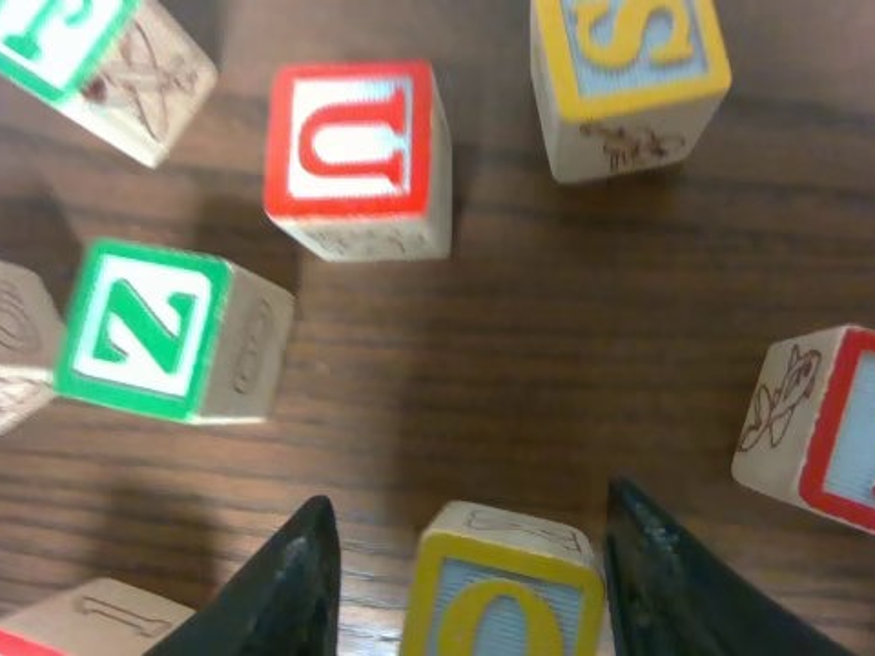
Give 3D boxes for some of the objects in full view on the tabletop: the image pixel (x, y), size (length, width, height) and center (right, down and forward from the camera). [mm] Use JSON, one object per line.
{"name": "green letter block", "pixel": [174, 336], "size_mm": [31, 29, 30], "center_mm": [-50, 2, 122]}
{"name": "red letter block", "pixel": [360, 155], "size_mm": [32, 31, 31], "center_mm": [-13, -31, 121]}

